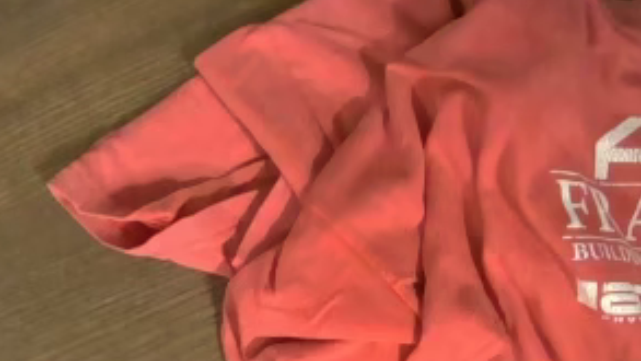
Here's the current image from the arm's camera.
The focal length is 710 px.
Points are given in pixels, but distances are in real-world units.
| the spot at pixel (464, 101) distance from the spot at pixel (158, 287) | 16.0 cm |
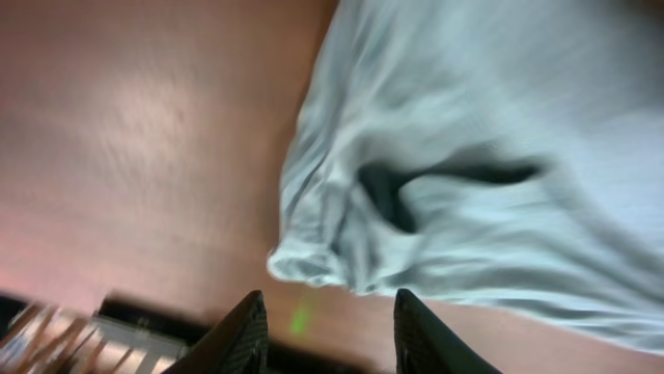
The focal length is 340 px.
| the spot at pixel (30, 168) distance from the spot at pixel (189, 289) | 15.3 cm |
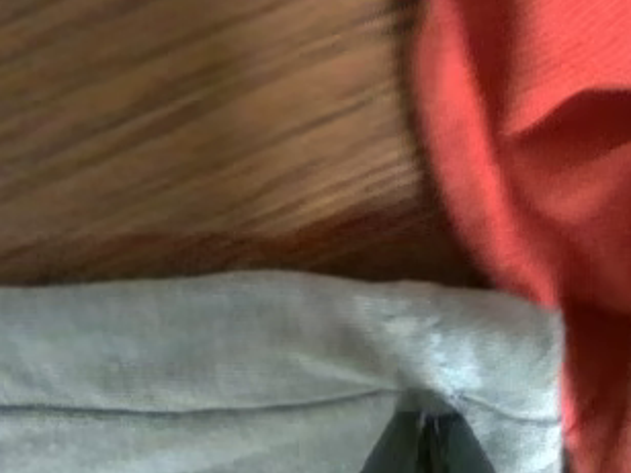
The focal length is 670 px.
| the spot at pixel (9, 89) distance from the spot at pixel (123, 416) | 4.5 cm |
